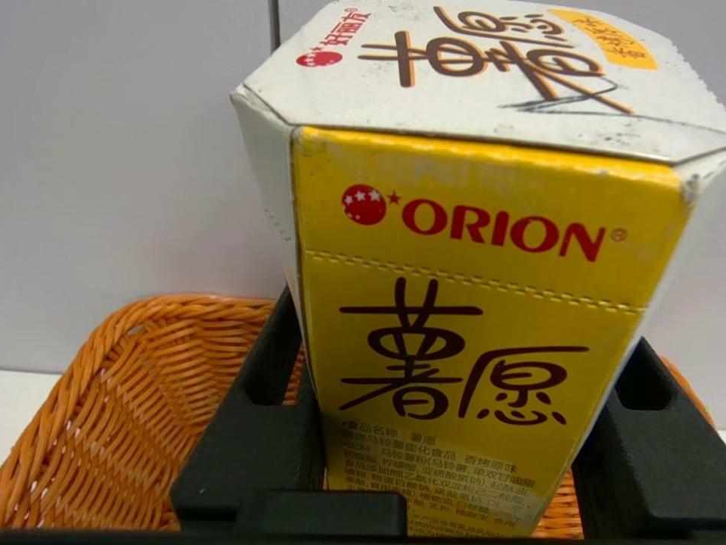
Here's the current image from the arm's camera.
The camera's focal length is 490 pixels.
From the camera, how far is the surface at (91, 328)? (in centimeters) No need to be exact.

Approx. 30 cm.

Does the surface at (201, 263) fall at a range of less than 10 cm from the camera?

No.

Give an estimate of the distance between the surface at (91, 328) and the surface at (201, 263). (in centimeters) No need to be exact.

Approx. 9 cm.

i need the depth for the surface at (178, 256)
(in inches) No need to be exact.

Approx. 10 in.

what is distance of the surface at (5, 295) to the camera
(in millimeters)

Approx. 289 mm.

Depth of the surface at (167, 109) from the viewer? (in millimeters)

Approx. 217 mm.

